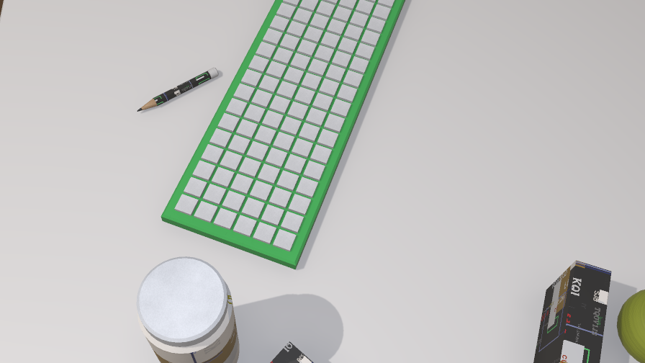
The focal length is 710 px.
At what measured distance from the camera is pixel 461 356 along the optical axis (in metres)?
0.606

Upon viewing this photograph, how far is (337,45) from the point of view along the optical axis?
738 millimetres

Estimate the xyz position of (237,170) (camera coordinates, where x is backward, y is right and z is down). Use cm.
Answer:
(-66.2, -7.9, -1.0)

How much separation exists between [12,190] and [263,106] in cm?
24.6

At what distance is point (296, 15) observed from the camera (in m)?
0.750

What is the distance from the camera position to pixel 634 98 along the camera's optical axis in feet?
2.450

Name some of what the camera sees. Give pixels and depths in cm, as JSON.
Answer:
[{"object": "pencil", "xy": [181, 88], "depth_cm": 70.7}, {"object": "keyboard", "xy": [283, 127], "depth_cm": 68.4}, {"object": "jar", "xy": [188, 312], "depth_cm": 46.5}]

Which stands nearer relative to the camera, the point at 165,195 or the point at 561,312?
the point at 561,312

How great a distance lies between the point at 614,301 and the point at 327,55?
0.361 m

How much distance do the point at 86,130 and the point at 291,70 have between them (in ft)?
0.686

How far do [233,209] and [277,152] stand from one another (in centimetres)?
7.2

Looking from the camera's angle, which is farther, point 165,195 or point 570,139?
point 570,139

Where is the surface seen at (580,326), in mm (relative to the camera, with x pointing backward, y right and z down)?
(-548, 200, 112)

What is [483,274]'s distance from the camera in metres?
0.643

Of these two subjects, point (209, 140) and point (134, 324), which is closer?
point (134, 324)

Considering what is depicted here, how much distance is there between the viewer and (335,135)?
68.3cm

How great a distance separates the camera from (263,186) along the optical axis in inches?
25.67

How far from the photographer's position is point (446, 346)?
1.999 ft
